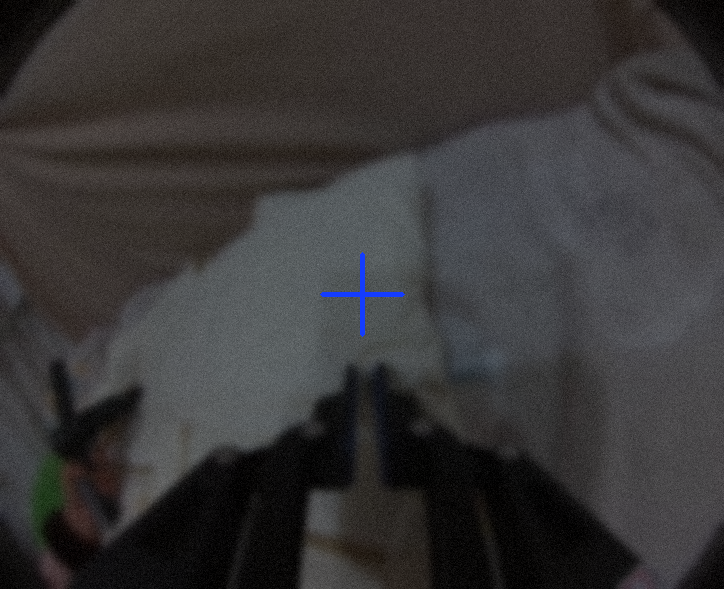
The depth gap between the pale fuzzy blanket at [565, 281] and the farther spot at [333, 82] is 3.6 inches.
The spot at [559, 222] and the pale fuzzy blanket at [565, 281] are 1.7 inches apart.
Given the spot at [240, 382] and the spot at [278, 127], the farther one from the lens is the spot at [278, 127].
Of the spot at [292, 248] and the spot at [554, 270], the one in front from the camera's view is the spot at [554, 270].
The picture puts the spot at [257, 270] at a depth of 9.2 inches.
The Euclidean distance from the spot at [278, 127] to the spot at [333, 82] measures 3.0 inches.
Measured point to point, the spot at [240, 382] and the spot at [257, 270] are 3.9 inches apart.
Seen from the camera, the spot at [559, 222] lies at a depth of 5.3 inches.
